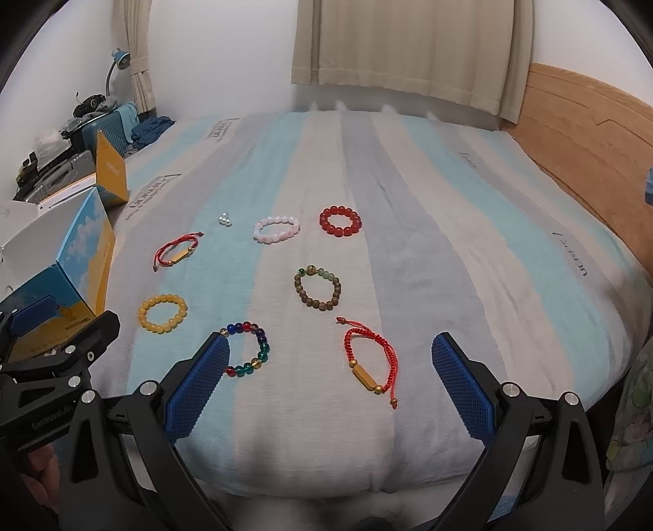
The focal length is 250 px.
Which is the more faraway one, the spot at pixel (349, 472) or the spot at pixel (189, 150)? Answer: spot at pixel (189, 150)
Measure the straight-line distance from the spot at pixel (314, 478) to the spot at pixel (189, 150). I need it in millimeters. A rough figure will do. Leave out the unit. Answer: 1005
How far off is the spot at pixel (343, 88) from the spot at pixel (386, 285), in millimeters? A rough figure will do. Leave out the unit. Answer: 1170
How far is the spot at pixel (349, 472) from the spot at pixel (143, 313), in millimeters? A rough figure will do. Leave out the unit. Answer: 295
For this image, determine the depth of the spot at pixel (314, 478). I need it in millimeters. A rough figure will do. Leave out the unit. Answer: 153
